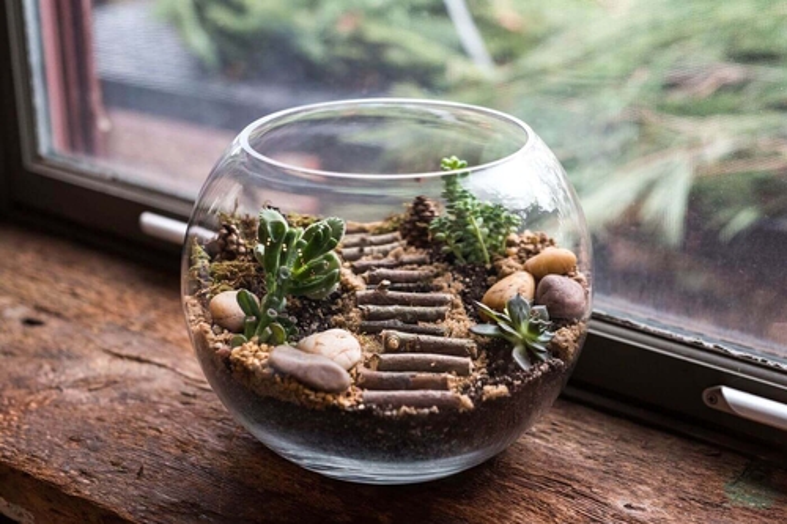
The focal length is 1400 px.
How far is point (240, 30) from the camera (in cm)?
96.0
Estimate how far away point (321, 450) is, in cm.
66.4
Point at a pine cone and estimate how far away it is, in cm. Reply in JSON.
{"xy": [419, 222], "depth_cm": 73.8}
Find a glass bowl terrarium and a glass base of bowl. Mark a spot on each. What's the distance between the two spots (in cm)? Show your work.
Glass bowl terrarium: at (387, 285), depth ≈ 68.9 cm
Glass base of bowl: at (386, 468), depth ≈ 66.6 cm
Gap in the image plane ≈ 8.6 cm
Depth gap = 68.9 - 66.6 = 2.3 cm
Distance = √(gap in the image plane² + depth gap²) = √(8.6² + 2.3²) = 8.9 cm
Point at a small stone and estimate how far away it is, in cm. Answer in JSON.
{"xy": [310, 369], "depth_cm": 64.2}
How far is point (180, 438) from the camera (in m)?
0.766
